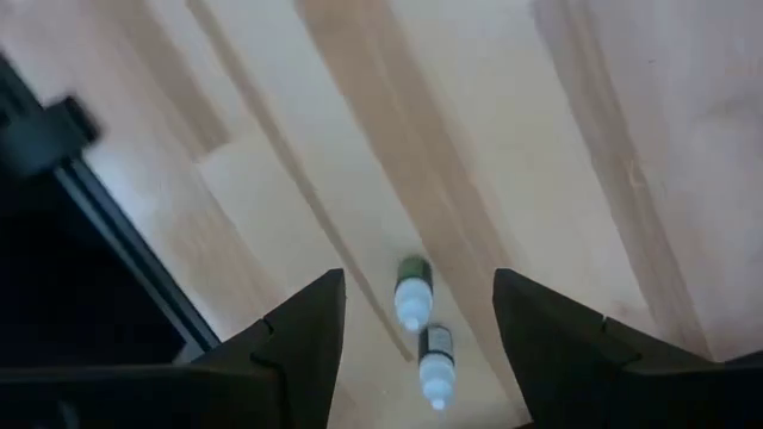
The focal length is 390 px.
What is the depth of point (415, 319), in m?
0.173
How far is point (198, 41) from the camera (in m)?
0.185
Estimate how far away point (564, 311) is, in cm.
7.8
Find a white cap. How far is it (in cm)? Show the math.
Pixel: (414, 298)
Edges: (413, 278), (413, 331)
Span in pixels = 331 - 278 = 53 px
Actual span ≈ 2.5 cm
Distance = focal length × actual span / span in pixels = 390 × 2.5 / 53 = 18.4 cm
